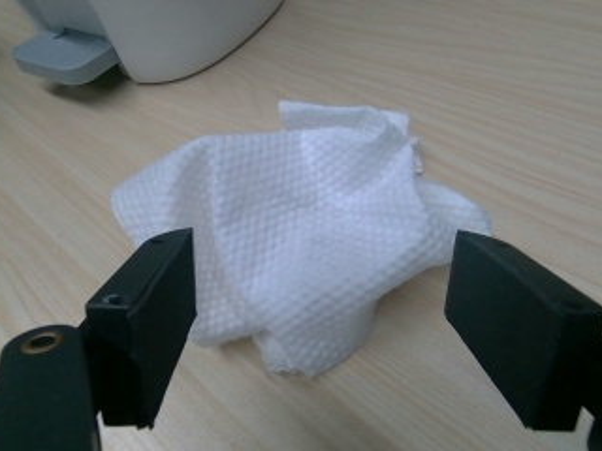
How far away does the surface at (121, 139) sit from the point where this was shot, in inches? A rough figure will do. 9 in.
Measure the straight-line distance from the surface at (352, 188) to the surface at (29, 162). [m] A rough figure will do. 0.20 m.
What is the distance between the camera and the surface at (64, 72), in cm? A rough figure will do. 24 cm.
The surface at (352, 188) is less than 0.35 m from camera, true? Yes.
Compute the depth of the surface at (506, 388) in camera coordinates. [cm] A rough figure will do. 8 cm.
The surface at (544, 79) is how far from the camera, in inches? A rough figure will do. 9 in.
